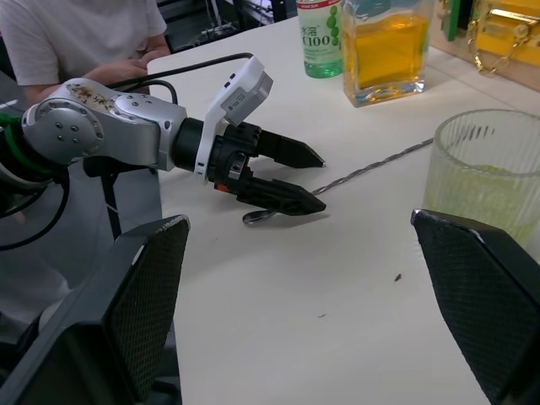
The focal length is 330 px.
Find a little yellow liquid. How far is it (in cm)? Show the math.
Location: (385, 50)
Endpoints: (343, 61), (425, 57)
Span in the image = √((425 - 343)² + (61 - 57)²) = 82 px
Actual span ≈ 9.3 cm
Distance from the camera = focal length × actual span / span in the image = 330 × 9.3 / 82 = 37.4 cm
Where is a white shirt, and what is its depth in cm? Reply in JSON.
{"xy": [56, 40], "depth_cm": 86.9}
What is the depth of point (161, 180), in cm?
36.7
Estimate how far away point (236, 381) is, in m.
0.206
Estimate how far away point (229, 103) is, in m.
0.254
